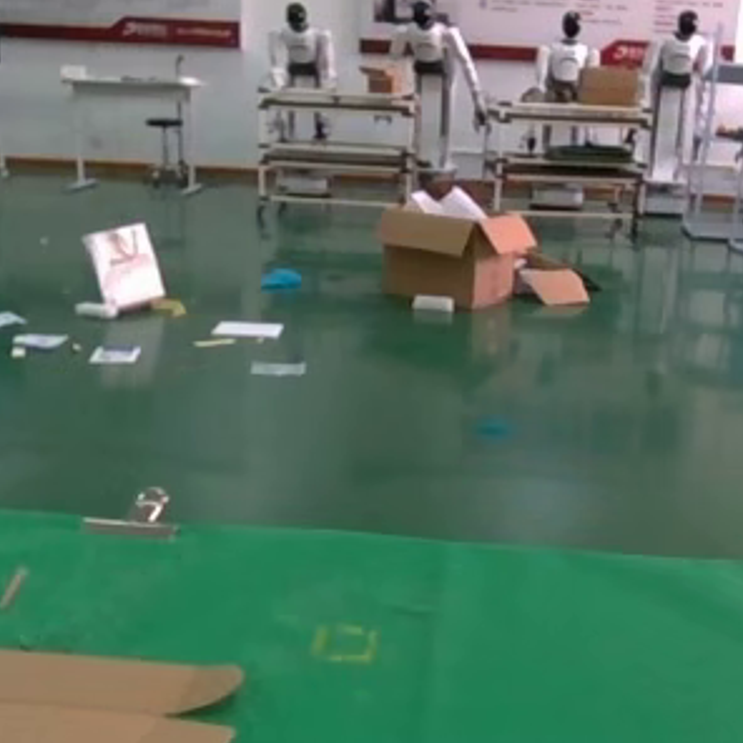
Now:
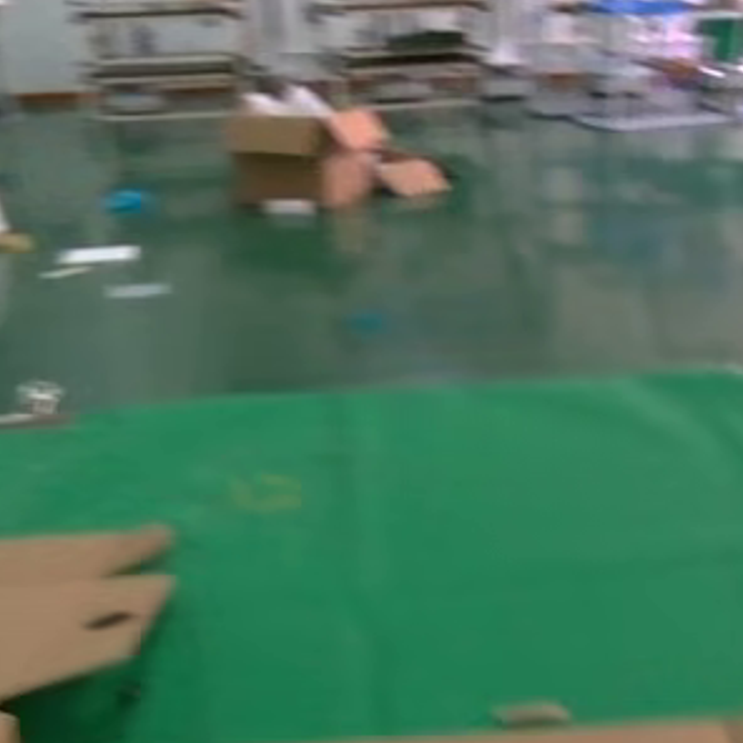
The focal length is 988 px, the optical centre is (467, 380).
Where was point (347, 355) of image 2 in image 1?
[469, 459]
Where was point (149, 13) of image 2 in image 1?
[326, 105]
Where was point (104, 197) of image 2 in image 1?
[262, 272]
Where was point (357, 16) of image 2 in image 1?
[523, 124]
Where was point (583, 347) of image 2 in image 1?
[709, 481]
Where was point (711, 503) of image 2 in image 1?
out of view
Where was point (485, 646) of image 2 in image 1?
out of view
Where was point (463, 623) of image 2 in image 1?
out of view
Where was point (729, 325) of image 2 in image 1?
out of view
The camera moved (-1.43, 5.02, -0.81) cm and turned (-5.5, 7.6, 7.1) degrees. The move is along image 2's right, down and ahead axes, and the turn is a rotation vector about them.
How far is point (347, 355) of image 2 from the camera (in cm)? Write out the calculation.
Match in image 1: (469, 459)
Lens distortion: small
With the camera's turn undone = (469, 459) rotated by (5.5, -7.6, -7.1) degrees = (342, 372)
Disparity in y = 372 − 355 = 17 px
Pixels from centre = 372 − 380 = -8 px
Depth = (focal length × move down − pixels from centre × move ahead) / disparity = (988 × 5.02 − (-8) × (-0.81)) / 17 = (4959.76 − 6.48) / 17 = 4953.28 / 17 = 291.4 cm
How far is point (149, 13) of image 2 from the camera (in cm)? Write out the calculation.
Match in image 1: (326, 105)
Lens distortion: small
With the camera's turn undone = (326, 105) rotated by (5.5, -7.6, -7.1) degrees = (141, 19)
Disparity in x = 141 − 149 = -8 px, too small to triangulate
Estimated depth ≈ 589.3 cm
